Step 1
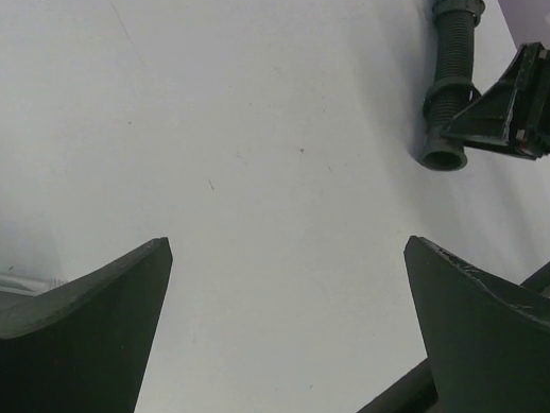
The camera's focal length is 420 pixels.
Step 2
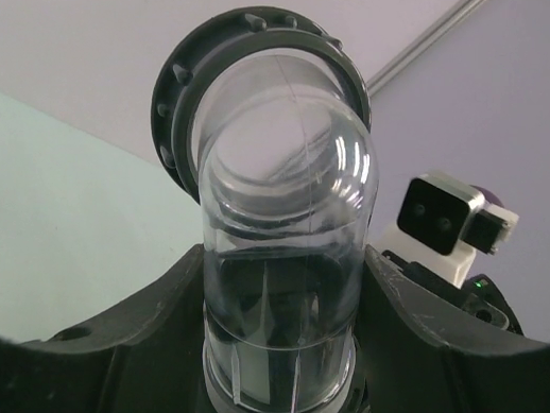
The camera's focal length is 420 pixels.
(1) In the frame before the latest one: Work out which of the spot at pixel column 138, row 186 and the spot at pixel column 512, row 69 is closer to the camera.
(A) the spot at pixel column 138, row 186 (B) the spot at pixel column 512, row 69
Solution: A
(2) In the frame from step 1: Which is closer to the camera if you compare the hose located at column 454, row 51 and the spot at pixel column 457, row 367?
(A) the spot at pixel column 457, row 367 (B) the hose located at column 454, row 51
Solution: A
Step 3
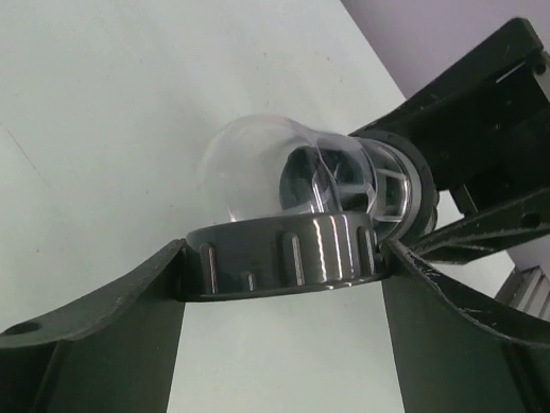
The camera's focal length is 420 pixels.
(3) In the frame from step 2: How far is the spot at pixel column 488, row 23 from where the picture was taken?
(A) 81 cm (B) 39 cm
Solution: A
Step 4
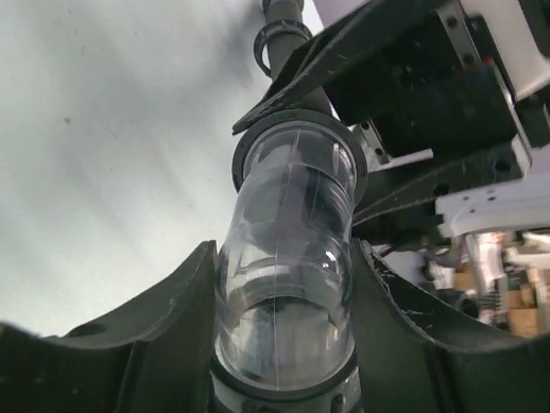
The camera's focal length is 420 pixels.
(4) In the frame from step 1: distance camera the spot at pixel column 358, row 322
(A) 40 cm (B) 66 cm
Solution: A
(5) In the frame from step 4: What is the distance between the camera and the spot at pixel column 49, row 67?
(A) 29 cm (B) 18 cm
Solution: A
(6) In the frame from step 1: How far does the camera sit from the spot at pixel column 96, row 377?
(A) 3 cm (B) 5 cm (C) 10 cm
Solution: C
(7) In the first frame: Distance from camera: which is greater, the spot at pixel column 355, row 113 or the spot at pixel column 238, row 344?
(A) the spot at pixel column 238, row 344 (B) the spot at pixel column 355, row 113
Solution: B
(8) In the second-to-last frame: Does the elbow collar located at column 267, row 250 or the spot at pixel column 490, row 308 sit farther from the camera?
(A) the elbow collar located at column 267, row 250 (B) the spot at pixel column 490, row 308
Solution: A
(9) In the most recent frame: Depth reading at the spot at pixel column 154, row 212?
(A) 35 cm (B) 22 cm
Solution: A
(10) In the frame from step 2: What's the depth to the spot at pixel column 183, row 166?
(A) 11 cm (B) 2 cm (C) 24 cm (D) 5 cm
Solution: A
